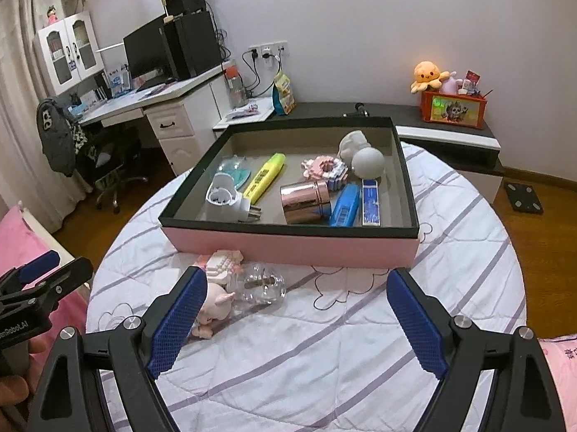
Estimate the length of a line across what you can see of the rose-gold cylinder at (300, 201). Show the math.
Physical size ≈ 5.1 cm
Opposite edges: (282, 205), (329, 197)
Apparent size = √((329 - 282)² + (205 - 197)²) = 48 px
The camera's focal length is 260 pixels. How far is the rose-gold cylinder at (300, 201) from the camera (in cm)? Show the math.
Distance = focal length · physical size / apparent size = 260 · 5.1 / 48 = 27.6 cm
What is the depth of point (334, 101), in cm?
139.7
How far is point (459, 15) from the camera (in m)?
0.807
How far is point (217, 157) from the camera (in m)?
0.394
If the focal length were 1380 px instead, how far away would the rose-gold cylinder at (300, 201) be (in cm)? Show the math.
Distance = focal length · physical size / apparent size = 1380 · 5.1 / 48 = 146.6 cm
